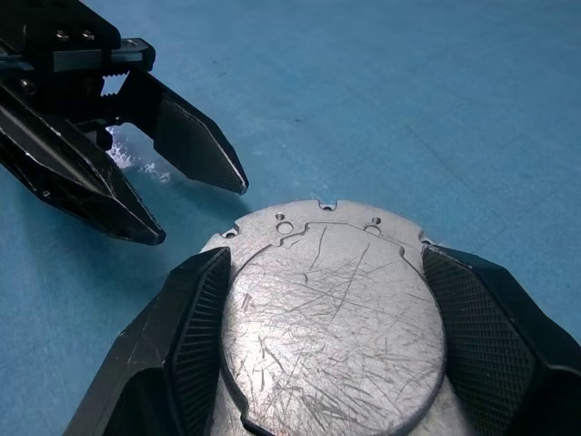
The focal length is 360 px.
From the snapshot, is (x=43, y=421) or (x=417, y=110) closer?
(x=43, y=421)

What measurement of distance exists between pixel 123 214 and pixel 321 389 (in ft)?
0.240

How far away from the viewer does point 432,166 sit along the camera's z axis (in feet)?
0.646

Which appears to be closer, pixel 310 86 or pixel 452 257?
pixel 452 257

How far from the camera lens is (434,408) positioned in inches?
3.02

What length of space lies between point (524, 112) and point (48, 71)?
25.3 cm

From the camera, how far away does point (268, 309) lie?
0.298ft

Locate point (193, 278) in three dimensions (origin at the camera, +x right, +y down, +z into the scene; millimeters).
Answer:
(-22, 14, 81)

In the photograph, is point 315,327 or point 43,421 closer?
point 315,327

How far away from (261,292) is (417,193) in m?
0.121

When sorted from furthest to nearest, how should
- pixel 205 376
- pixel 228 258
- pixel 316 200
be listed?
pixel 316 200 > pixel 228 258 > pixel 205 376

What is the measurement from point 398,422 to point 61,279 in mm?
142

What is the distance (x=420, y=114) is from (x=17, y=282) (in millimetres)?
230

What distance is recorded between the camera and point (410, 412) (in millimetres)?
73

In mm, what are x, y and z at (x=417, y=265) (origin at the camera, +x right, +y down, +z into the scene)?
(36, 13, 101)

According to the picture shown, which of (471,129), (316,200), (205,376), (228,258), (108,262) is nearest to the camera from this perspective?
(205,376)

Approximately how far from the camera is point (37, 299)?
0.144 m

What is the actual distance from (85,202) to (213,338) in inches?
2.27

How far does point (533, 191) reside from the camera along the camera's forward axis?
0.604 ft

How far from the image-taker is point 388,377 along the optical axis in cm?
7.8

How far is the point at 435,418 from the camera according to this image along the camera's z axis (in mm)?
75

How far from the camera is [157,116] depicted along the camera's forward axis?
0.159 m

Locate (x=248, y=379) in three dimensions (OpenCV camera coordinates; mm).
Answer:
(-9, 35, 78)
